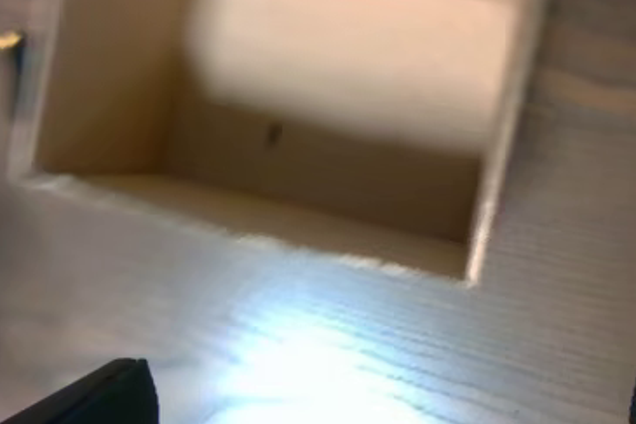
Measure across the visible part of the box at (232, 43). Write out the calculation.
Actual span ~ 21.6 cm
Edges: (55, 8), (519, 102)
Span in pixels = sqrt((519 - 55)**2 + (102 - 8)**2) = 473 px
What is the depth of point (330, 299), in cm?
31.8
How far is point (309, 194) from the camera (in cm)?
31.7
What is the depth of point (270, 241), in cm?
22.1
